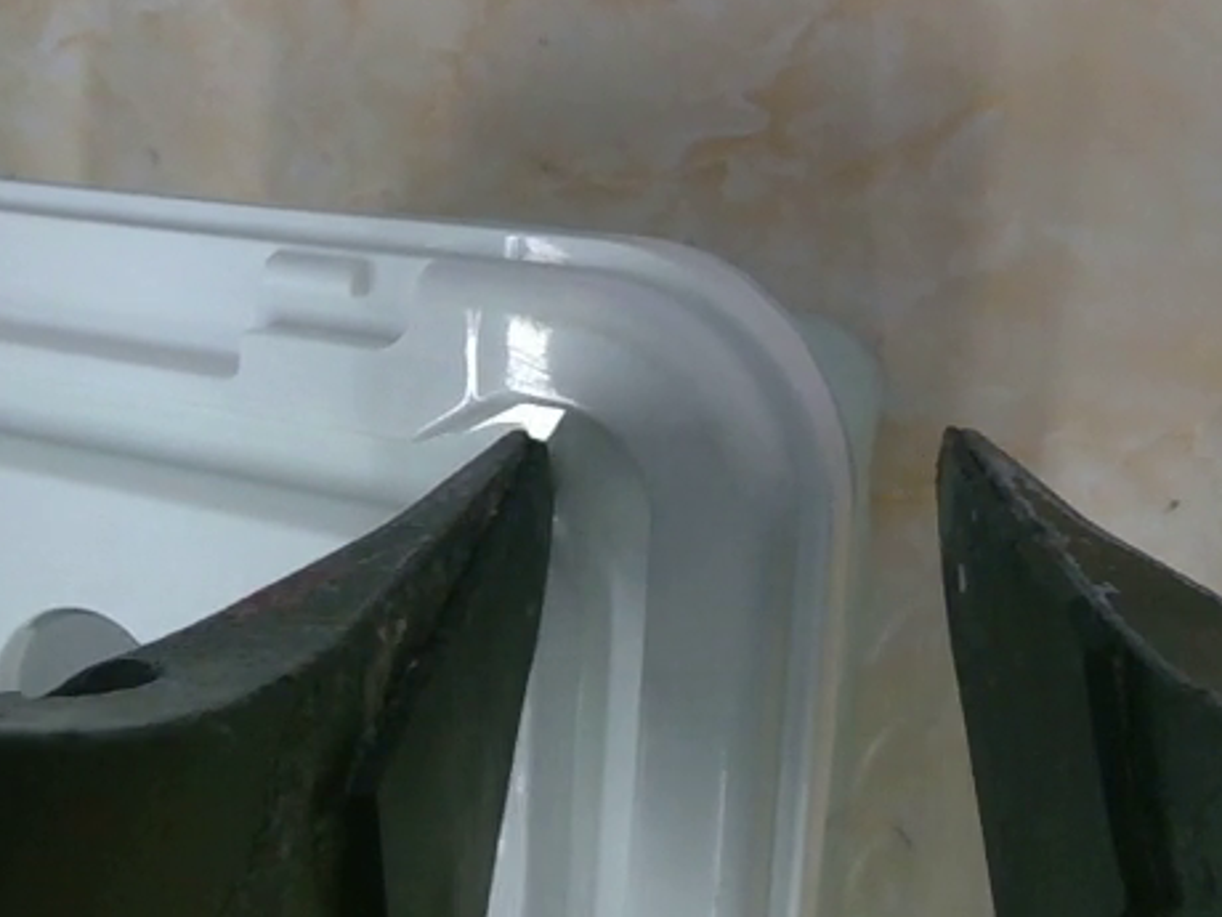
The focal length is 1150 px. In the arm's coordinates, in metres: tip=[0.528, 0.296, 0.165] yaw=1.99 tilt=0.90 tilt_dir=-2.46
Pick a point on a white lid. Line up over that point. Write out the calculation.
White lid: at (27, 400)
Spot straight below the gripper: (745, 453)
Error right in the picture ≈ -0.104 m
Error up in the picture ≈ 0.004 m
Picture right, in the arm's axes = (cos(yaw), sin(yaw)) = (cos(1.99), sin(1.99)) = (-0.407, 0.913)
Picture up, in the arm's axes = (-sin(yaw), cos(yaw)) = (-0.913, -0.407)
Move = error right × picture right + error up × picture up = -0.104 × (-0.407, 0.913) + 0.004 × (-0.913, -0.407) = (0.039, -0.097) m
Target = tip + move = (0.528, 0.296) + (0.039, -0.097) = (0.567, 0.199) m
Length of the move = √(0.039² + (-0.097)²) = 0.105 m
Already lined up (within 0.02 m)? 0.105 ≥ 0.02, so no
